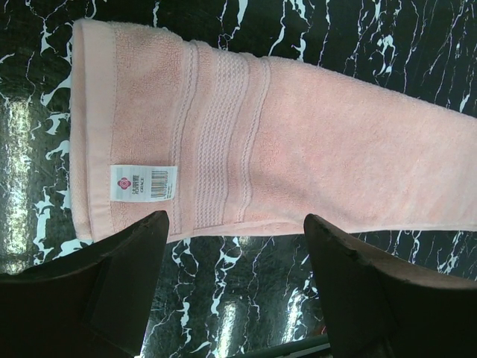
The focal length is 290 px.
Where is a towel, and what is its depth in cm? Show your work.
Location: (273, 141)
Edges: (273, 235), (274, 58)
Span in the image = sqrt((274 - 273)^2 + (235 - 58)^2) = 177 px
Real span ≈ 17.1 cm
Depth = focal length * real span / span in the image = 290 * 17.1 / 177 = 28.0 cm
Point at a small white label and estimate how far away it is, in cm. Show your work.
Location: (135, 183)
Edges: (111, 183), (175, 184)
Span in the image = sqrt((175 - 111)^2 + (184 - 183)^2) = 64 px
Real span ≈ 4.8 cm
Depth = focal length * real span / span in the image = 290 * 4.8 / 64 = 21.8 cm
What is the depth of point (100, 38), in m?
0.168
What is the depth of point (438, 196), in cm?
43.1
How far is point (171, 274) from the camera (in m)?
0.275
